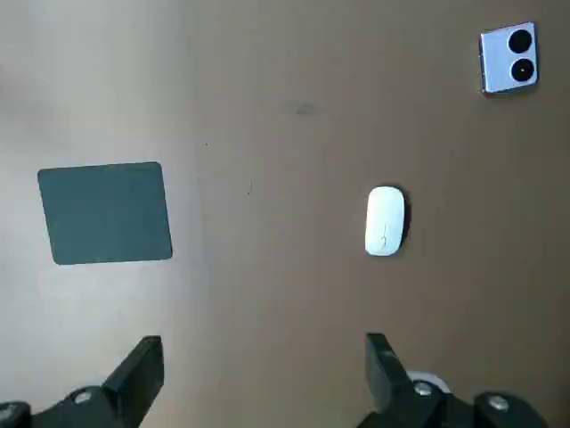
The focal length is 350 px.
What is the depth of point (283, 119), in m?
0.538
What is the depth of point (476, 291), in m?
0.575
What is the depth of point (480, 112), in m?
0.527
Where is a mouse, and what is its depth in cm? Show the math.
Position in the image: (386, 201)
Opposite edges: (383, 255), (388, 185)
Span in the image = √((388 − 383)² + (255 − 185)²) = 70 px
Real span ≈ 11.1 cm
Distance from the camera = focal length × real span / span in the image = 350 × 11.1 / 70 = 55.5 cm
